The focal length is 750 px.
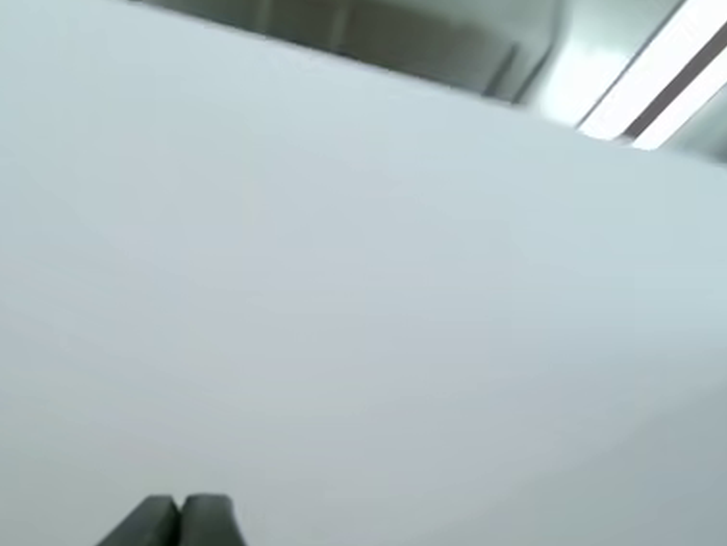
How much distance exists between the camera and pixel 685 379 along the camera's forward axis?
61.2 centimetres

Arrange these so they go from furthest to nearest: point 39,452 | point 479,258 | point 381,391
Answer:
point 479,258, point 381,391, point 39,452

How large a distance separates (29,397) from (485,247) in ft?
1.186

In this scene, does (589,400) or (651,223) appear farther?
(651,223)

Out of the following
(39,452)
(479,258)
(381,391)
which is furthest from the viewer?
(479,258)

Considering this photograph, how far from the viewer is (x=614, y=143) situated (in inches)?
26.63

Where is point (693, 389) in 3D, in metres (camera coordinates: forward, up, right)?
(0.610, -0.092, 0.255)

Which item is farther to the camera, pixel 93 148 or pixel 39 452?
pixel 93 148

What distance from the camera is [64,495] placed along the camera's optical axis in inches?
18.20

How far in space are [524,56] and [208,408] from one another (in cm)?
153.6

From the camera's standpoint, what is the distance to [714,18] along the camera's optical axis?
1.194 m

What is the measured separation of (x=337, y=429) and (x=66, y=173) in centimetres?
27.6

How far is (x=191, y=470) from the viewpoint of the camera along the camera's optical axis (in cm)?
48.9

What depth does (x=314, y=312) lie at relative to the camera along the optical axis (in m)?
0.552

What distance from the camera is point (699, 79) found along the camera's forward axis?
4.222 ft

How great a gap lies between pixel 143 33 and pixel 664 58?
3.171ft

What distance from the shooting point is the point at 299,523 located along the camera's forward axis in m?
0.492

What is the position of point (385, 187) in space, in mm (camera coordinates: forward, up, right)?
(604, 67, 16)

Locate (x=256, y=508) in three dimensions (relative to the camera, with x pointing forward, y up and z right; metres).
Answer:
(0.490, -0.159, -0.072)

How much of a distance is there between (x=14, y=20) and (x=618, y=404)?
1.841ft

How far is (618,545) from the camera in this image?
0.543 metres

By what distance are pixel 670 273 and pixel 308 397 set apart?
0.324 m

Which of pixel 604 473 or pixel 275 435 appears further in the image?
pixel 604 473
